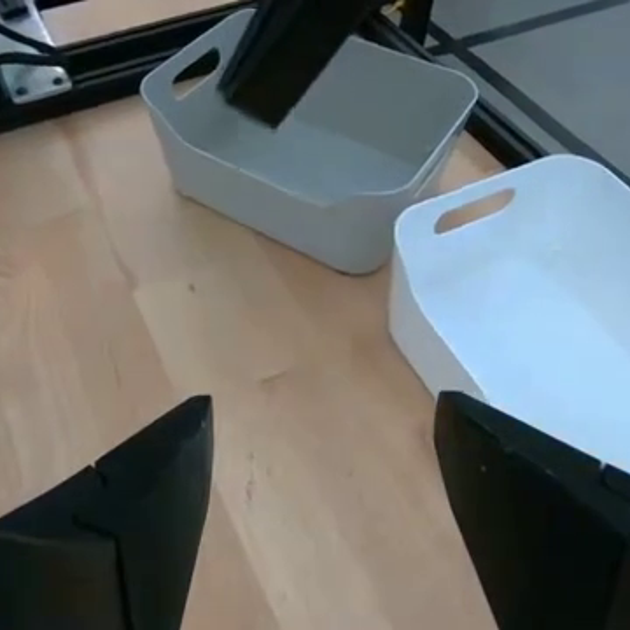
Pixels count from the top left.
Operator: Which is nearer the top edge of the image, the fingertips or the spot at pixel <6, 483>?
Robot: The fingertips.
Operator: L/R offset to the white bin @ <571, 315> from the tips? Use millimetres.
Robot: 182 millimeters right.
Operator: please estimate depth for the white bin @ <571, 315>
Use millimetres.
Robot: About 355 millimeters.
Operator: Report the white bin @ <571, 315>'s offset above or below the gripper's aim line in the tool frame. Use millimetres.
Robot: 69 millimeters down.
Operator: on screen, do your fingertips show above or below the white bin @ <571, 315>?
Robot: Below.
